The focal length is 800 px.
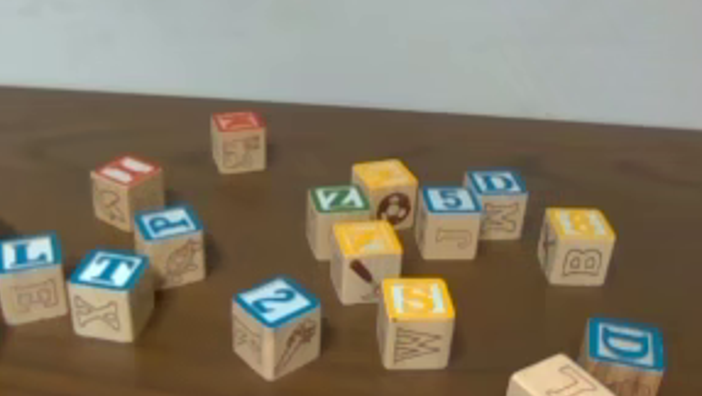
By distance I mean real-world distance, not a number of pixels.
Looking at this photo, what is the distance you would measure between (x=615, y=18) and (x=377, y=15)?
16.9 cm

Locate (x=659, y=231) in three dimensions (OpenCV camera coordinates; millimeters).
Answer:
(180, 20, 469)

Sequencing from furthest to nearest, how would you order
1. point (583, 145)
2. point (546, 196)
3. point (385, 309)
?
point (583, 145) > point (546, 196) > point (385, 309)

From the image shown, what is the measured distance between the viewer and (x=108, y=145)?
1.770 ft

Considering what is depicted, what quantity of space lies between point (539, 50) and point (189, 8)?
0.846 feet

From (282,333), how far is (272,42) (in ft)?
1.034

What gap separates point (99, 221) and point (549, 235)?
25.1 cm

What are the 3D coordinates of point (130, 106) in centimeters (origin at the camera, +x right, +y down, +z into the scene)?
(-16.6, -6.9, 59.5)

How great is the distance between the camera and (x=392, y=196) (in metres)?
0.435

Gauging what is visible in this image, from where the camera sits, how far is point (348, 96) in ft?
2.010

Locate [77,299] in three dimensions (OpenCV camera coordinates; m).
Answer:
(-0.124, 0.046, 0.352)

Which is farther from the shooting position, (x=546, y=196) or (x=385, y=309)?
(x=546, y=196)

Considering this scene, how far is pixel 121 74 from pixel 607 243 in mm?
387

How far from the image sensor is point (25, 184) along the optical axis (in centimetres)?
48.7

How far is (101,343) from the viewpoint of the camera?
0.361m

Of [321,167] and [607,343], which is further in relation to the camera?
[321,167]

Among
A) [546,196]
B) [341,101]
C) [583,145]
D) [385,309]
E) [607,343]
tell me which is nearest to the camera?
[607,343]

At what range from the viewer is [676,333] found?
38.6cm

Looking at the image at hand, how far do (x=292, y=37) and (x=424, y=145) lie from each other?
0.130 m

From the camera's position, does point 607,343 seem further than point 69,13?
No

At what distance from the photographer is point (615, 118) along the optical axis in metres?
0.617

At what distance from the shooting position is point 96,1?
1.920ft

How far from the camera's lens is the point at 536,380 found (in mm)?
306
